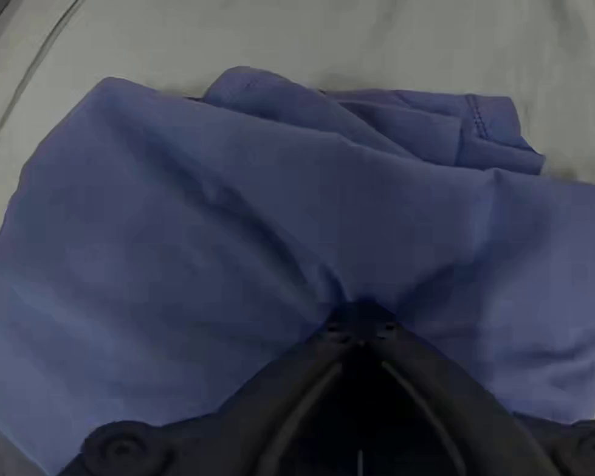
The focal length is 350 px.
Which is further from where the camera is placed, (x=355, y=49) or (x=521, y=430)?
(x=355, y=49)

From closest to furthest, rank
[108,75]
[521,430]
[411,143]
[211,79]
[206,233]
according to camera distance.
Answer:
[521,430], [411,143], [206,233], [211,79], [108,75]

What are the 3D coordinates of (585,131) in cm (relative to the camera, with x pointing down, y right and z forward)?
(-3.8, 11.4, 9.9)

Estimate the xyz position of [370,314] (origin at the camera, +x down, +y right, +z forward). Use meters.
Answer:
(0.024, 0.022, 0.105)

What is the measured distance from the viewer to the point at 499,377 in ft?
0.320

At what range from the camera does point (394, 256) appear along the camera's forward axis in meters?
0.113

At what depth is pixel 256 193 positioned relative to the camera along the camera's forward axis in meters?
0.132

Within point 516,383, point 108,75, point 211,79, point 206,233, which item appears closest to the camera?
point 516,383

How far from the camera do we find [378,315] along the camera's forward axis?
10.3 centimetres

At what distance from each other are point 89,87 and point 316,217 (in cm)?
20.9

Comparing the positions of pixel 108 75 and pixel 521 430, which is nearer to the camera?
pixel 521 430

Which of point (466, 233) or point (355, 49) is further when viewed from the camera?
point (355, 49)

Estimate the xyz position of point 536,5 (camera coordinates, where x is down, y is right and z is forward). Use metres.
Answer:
(-0.111, 0.116, 0.113)

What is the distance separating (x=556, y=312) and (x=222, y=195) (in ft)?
0.431

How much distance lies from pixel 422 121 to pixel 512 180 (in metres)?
0.041

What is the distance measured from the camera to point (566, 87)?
104 millimetres

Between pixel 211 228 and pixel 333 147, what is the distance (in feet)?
0.197

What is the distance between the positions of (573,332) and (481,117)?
0.087m

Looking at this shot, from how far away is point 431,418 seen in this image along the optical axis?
6.2cm

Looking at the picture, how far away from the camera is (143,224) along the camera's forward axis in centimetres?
15.3

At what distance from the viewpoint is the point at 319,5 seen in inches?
6.10

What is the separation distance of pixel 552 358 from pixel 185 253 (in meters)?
0.147

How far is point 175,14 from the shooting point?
0.196 meters
